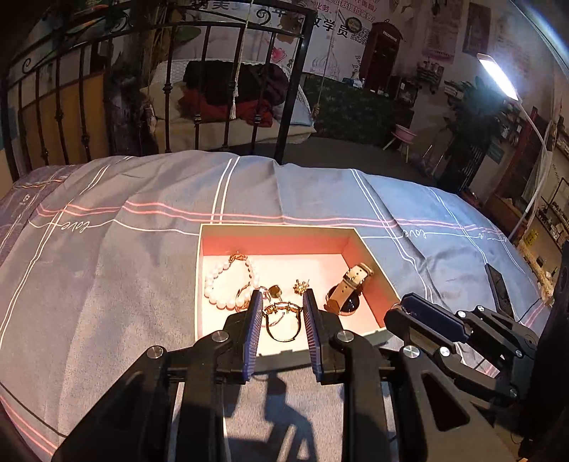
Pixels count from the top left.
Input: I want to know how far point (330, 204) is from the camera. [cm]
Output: 39.9 centimetres
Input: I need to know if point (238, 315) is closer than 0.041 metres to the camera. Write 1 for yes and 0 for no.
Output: 0
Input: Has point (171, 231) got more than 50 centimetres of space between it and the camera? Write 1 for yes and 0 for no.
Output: 0
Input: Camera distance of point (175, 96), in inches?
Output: 42.3 inches
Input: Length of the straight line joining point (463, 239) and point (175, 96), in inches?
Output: 64.7 inches
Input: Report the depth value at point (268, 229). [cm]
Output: 25.7 centimetres
